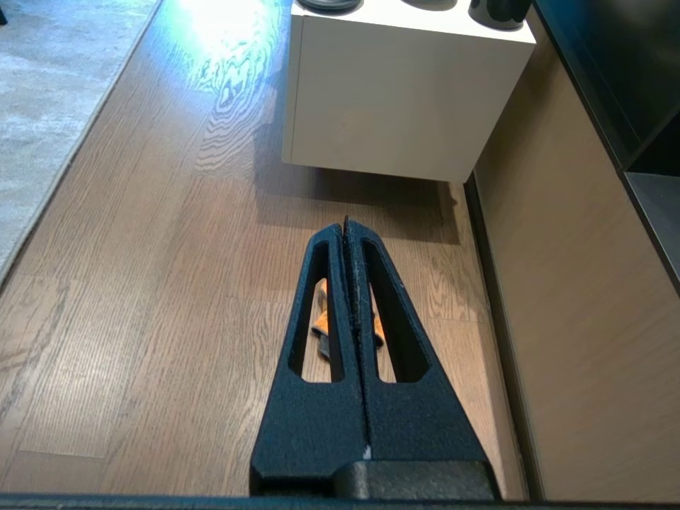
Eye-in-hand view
* **foreground pick, pixel (x=401, y=159) vs pixel (x=397, y=195):** pixel (x=401, y=159)
* **pixel (x=448, y=276) ↔ pixel (x=401, y=159) distance (cm):** 25.3
* **pixel (x=277, y=307) depth from viewpoint (cm):** 82.6
